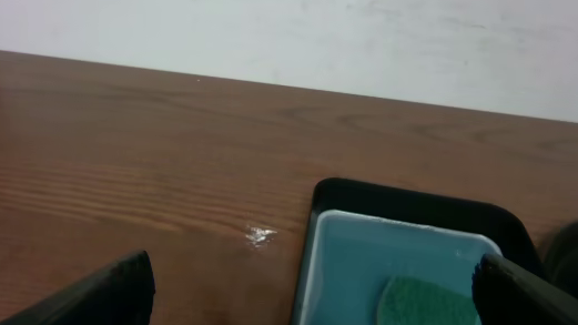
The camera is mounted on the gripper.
- To line the hand up with the green sponge, how far left or right, and how far up or down, in metres? Roughly is fine.
- right: 0.08 m; down: 0.14 m
- Tell me the distance from the camera to the green sponge. I need it in metres. Roughly is fine.
- ~0.24 m
